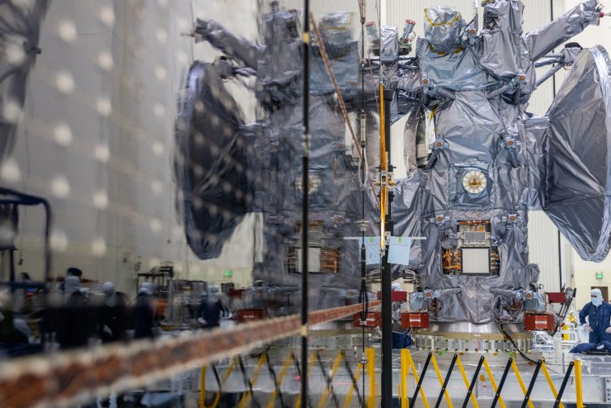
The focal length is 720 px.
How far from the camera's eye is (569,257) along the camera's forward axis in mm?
26575

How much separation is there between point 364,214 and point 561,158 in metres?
4.14

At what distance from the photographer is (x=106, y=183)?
0.93 metres

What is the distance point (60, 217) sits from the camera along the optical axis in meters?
0.80

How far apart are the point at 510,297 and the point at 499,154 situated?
5.60 feet

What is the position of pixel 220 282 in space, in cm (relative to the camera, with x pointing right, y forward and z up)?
(-18, 154, -17)

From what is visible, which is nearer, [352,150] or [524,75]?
[352,150]

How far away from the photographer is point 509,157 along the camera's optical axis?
8697 millimetres

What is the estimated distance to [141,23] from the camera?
107cm

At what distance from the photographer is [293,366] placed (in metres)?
2.54

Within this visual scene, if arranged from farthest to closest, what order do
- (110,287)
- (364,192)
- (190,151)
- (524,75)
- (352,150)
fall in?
1. (524,75)
2. (364,192)
3. (352,150)
4. (190,151)
5. (110,287)

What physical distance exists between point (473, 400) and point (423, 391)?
1.84 ft

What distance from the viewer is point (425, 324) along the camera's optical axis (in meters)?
8.26

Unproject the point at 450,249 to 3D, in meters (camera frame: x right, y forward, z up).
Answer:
(1.75, 8.72, -0.55)

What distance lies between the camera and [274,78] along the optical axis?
214cm

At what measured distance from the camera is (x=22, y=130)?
74 centimetres

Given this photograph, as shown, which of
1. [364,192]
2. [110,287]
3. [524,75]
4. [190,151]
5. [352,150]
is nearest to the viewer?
[110,287]

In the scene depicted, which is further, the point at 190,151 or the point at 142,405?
the point at 190,151

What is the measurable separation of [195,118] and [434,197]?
7829mm

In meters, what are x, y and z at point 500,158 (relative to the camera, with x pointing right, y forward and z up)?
(2.36, 8.72, 0.54)

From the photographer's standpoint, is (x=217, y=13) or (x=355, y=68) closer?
(x=217, y=13)

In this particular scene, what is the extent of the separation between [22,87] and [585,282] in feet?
91.0

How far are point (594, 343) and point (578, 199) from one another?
10.1ft
